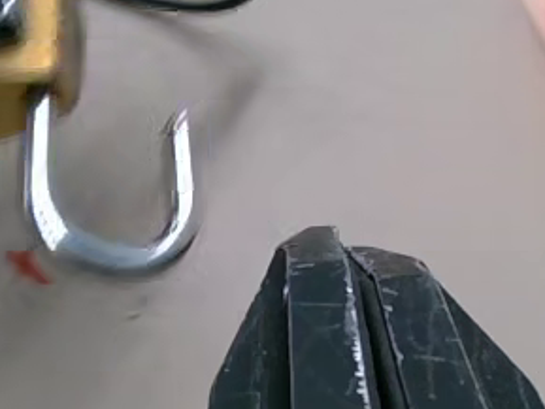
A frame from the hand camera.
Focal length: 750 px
depth reading for the spot at pixel x=193, y=78:
256mm
distance camera to the spot at pixel x=368, y=362:
67mm
estimated depth of the spot at pixel x=364, y=372:
66mm
